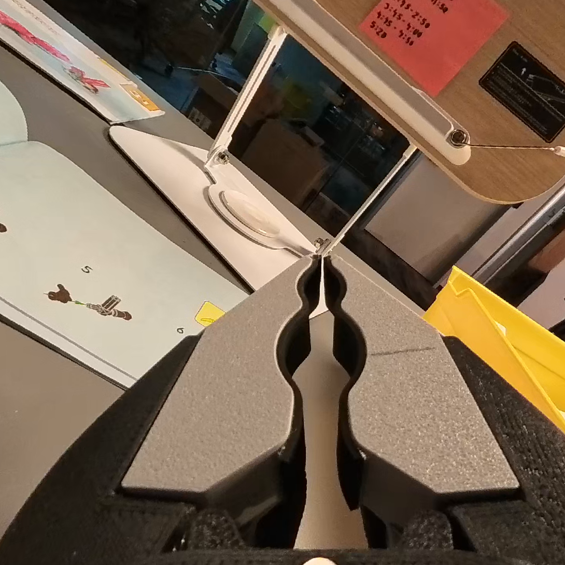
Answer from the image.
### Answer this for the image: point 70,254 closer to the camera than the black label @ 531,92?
Yep.

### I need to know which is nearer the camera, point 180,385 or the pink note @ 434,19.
Point 180,385.

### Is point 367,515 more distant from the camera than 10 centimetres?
Yep.

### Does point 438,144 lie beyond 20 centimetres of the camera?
Yep.

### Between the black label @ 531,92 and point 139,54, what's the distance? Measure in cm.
394.2 centimetres.

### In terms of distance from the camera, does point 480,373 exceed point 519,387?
Nope.

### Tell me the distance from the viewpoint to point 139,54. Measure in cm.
360.2 centimetres.

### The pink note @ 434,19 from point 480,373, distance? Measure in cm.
31.4 centimetres.

